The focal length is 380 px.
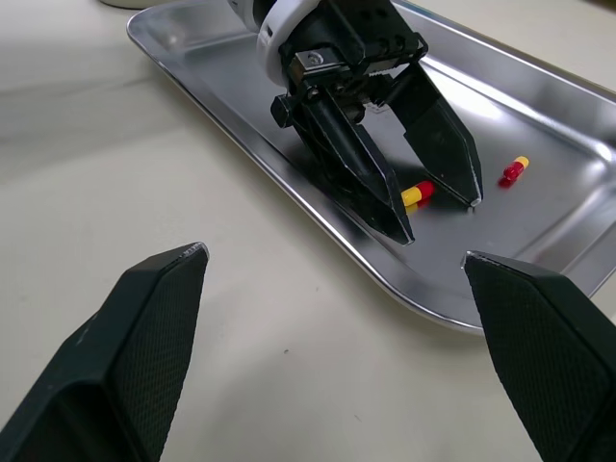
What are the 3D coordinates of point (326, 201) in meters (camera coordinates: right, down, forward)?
(0.007, -0.013, 0.149)

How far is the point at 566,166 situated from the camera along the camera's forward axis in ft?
0.70

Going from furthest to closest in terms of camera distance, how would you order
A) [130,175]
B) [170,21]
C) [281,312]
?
1. [170,21]
2. [130,175]
3. [281,312]

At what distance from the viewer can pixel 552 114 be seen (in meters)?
0.24

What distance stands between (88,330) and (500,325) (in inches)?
3.29

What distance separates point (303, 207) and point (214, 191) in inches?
2.23

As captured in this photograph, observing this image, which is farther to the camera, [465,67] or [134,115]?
[465,67]

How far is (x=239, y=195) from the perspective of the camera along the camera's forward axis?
0.594ft

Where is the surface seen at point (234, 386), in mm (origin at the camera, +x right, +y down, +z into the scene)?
(-25, 50, 124)

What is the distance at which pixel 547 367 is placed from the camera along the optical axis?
0.07 meters

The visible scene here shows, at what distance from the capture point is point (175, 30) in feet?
0.86

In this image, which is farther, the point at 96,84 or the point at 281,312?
the point at 96,84

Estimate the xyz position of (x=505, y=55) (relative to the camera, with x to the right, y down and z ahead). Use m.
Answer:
(0.132, -0.121, 0.251)

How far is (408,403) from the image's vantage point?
0.12 m

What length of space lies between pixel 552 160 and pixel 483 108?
0.06 metres

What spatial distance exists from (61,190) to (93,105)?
7.2cm

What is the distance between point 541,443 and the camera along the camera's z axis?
0.233 ft

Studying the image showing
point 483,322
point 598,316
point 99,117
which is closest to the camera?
point 598,316

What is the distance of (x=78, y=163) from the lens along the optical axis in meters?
0.19

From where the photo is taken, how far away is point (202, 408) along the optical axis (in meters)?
0.12

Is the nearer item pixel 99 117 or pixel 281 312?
pixel 281 312

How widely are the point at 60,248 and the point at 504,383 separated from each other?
166 millimetres

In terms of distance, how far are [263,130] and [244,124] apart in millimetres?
34
